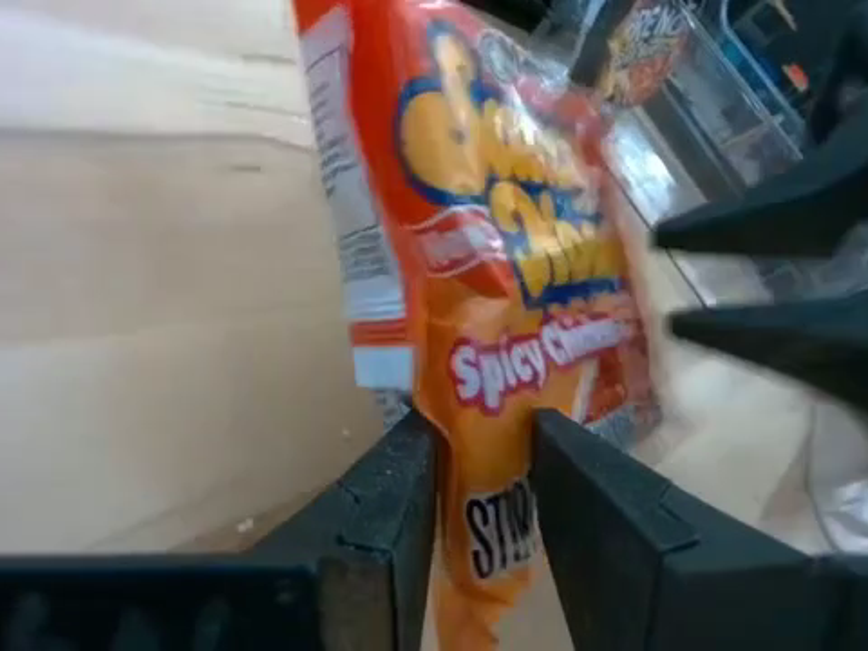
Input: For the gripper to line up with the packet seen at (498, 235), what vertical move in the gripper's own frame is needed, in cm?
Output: Nudge it 3.4cm up.
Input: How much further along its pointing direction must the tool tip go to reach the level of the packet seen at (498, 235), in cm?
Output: Something like 1.5cm.
